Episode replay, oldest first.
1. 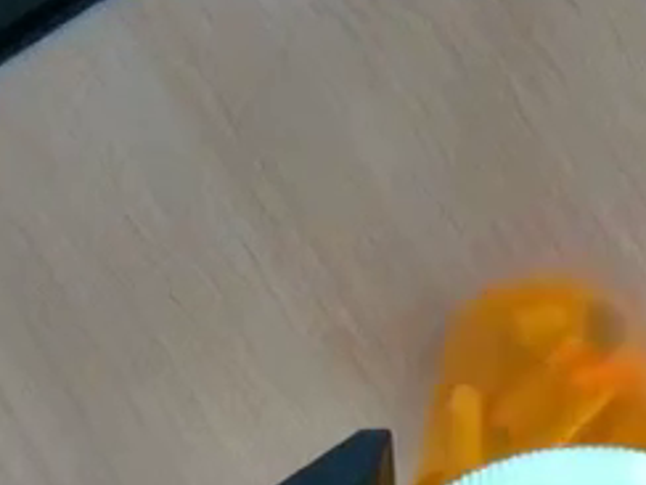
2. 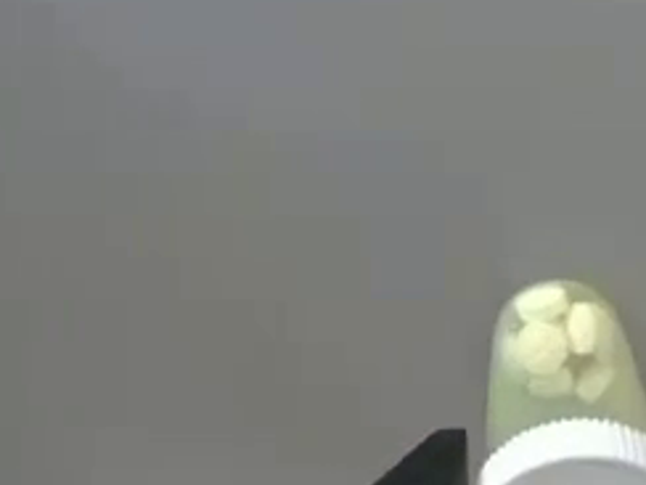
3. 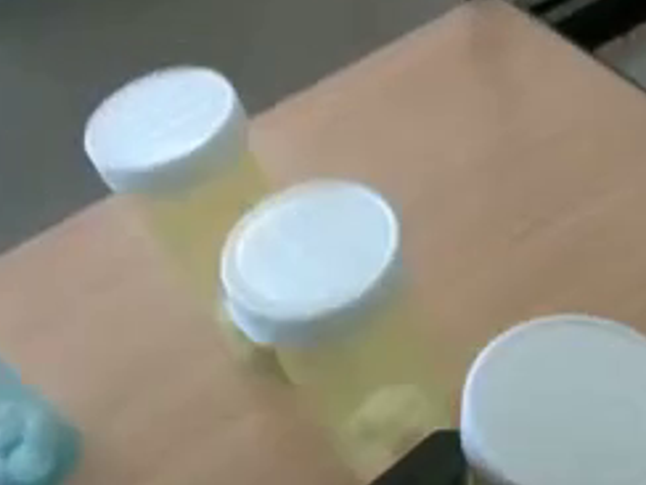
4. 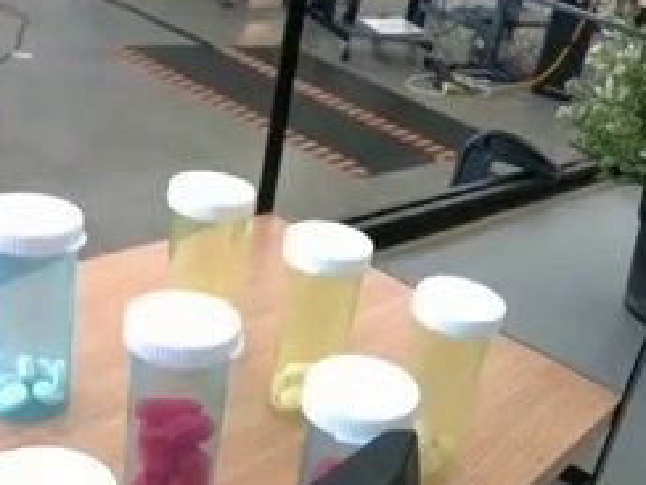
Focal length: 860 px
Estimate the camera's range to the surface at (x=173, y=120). ~102.5 inches
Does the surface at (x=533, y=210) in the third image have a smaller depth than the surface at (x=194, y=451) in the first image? no
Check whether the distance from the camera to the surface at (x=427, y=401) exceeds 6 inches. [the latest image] yes
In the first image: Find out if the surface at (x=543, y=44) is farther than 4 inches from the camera yes
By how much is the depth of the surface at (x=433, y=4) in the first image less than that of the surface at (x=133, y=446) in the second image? 1.4 inches
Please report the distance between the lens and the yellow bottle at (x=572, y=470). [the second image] ~3.3 inches
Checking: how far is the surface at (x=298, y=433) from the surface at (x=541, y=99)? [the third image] ~4.4 inches
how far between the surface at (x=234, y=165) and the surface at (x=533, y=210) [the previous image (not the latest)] ~3.2 inches
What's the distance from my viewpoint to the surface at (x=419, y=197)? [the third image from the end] ~5.8 inches
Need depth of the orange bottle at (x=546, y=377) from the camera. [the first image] ~5.5 inches
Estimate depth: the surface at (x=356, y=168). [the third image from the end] ~5.8 inches
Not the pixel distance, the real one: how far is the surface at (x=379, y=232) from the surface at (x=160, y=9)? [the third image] ~82.2 inches
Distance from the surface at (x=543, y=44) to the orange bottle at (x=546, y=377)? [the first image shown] ~2.2 inches
